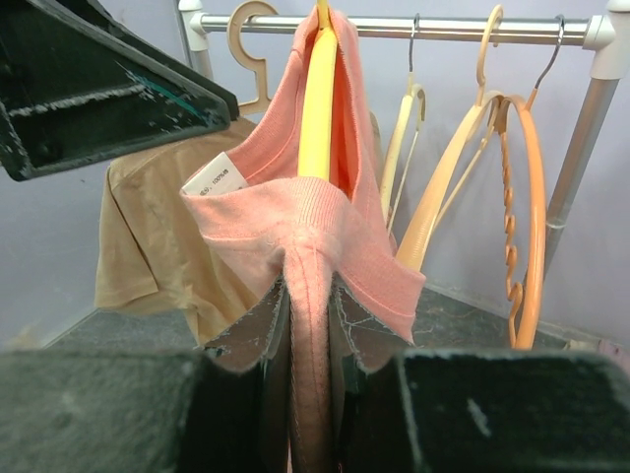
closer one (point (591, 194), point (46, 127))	point (46, 127)
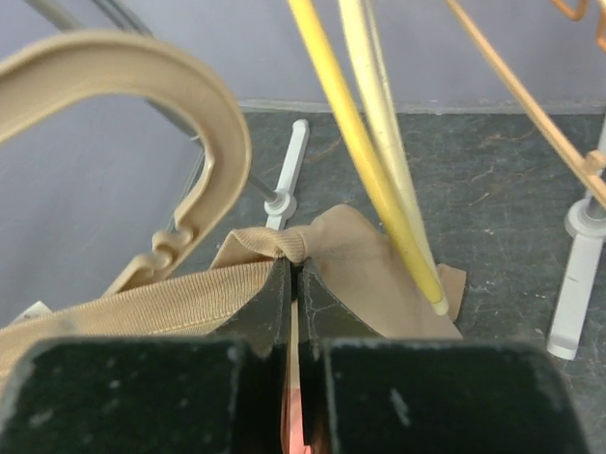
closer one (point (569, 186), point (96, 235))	point (569, 186)
